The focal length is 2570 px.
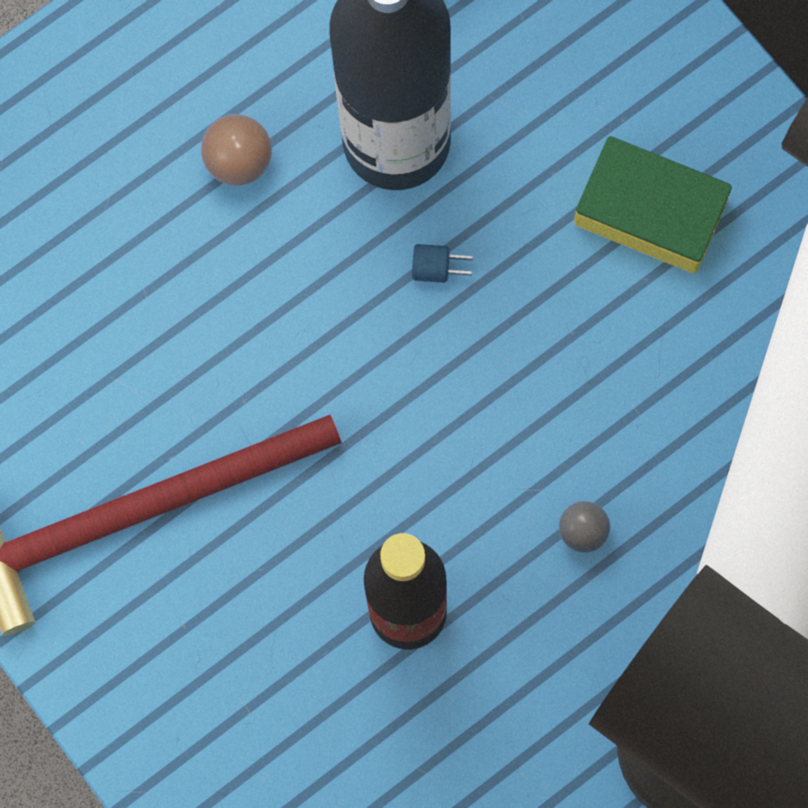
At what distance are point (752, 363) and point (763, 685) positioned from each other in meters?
0.911

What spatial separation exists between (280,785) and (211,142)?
506 millimetres

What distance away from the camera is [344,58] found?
1841mm

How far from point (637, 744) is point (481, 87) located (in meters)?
1.016

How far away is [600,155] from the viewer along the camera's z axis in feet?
6.664

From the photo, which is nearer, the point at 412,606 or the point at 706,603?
the point at 706,603

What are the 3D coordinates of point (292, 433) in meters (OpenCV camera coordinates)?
(-0.087, 0.023, 1.994)

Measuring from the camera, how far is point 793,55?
2556 millimetres

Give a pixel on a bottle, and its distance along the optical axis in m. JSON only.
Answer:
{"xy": [406, 592], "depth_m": 1.808}

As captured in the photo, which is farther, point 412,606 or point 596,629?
point 596,629

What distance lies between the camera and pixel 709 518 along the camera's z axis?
1.996 metres

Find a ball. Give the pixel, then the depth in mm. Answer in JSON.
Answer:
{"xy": [236, 149], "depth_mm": 2019}

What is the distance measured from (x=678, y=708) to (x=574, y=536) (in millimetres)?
819

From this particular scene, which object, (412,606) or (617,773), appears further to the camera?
(617,773)

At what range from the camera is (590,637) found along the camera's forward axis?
1.975m

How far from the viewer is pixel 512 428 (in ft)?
6.615

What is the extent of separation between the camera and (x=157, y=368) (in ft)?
6.672

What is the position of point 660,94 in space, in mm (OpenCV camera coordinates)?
(208, -252, 2083)

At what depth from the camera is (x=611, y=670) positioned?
196.8 centimetres
